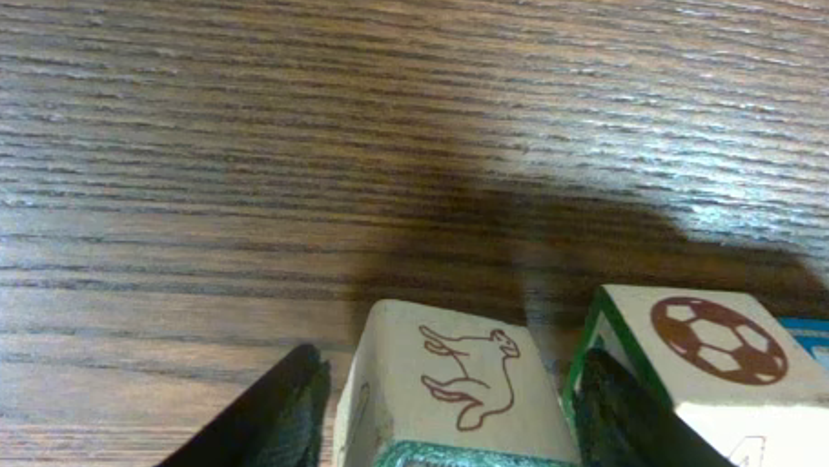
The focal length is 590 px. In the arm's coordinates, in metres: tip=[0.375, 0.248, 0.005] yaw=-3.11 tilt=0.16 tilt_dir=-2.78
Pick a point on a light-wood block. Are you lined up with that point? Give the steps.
Light-wood block: at (458, 376)
Spot straight below the gripper: (447, 378)
Gap right in the picture: about 0.000 m
Gap up in the picture: about 0.005 m
Picture right, in the arm's axes = (cos(yaw), sin(yaw)) = (cos(-3.11), sin(-3.11)) = (-1.000, -0.032)
Picture up, in the arm's axes = (-sin(yaw), cos(yaw)) = (0.032, -1.000)
Move = gap right * picture right + gap up * picture up = 0.000 * (-1.000, -0.032) + 0.005 * (0.032, -1.000) = (0.000, -0.005) m
New position = tip + move = (0.375, 0.248) + (0.000, -0.005) = (0.375, 0.243) m
Distance to move = sqrt(0.000^2 + (-0.005)^2) = 0.005 m
Lined up (within 0.02 m)? 0.005 < 0.02, so yes
